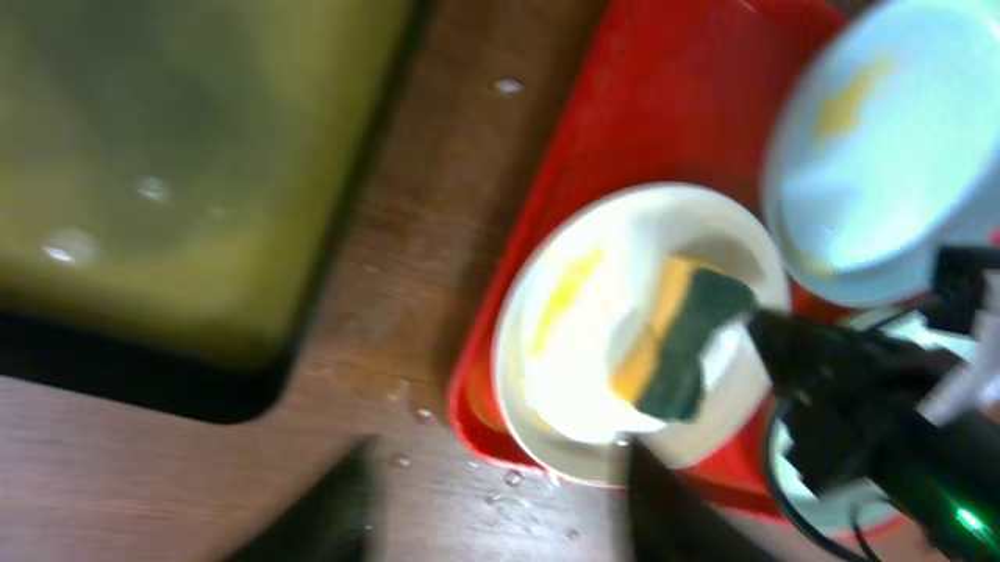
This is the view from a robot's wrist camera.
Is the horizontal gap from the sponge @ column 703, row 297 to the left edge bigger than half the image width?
Yes.
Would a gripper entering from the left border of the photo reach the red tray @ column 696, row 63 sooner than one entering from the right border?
No.
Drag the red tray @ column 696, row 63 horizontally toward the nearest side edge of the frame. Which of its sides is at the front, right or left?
Right.
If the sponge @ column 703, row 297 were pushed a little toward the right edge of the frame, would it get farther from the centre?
Yes.
